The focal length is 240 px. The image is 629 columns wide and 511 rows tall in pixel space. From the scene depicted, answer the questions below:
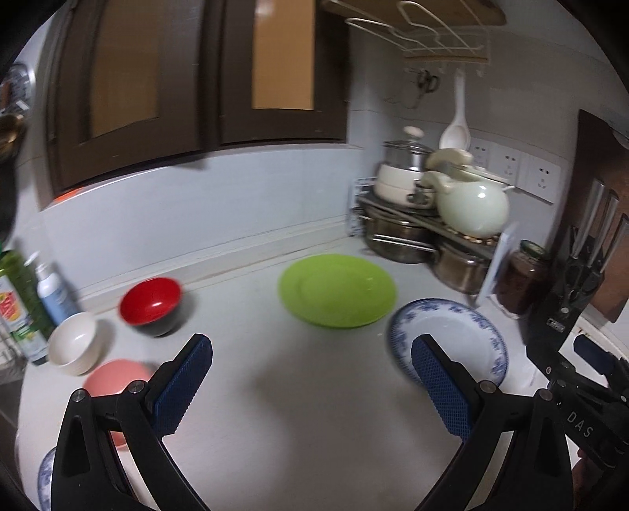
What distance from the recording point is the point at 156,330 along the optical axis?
11.62 inches

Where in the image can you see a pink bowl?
[114, 383]

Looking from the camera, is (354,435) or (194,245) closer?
(354,435)

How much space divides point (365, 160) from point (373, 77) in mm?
235

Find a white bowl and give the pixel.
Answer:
(73, 346)

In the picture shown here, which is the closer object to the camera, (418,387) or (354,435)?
(354,435)

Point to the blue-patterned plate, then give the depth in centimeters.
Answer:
(448, 338), 33.8 centimeters

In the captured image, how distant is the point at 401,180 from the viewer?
0.470m

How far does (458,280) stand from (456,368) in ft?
1.460

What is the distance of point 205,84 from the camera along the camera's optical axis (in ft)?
1.116

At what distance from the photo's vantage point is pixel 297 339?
34.8 cm

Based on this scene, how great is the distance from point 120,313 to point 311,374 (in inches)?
11.92

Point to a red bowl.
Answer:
[151,305]

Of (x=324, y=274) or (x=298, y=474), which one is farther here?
(x=324, y=274)

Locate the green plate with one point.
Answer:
(336, 291)

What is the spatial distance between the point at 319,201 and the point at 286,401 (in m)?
0.448

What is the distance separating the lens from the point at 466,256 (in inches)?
15.76

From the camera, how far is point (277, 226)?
53.6cm

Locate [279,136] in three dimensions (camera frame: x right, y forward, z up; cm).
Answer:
(-7.4, 49.5, 29.9)

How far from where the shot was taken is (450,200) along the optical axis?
37.2 cm

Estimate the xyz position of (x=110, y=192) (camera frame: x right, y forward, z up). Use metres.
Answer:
(-0.351, 0.299, 0.132)

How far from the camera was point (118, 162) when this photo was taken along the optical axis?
0.292 meters
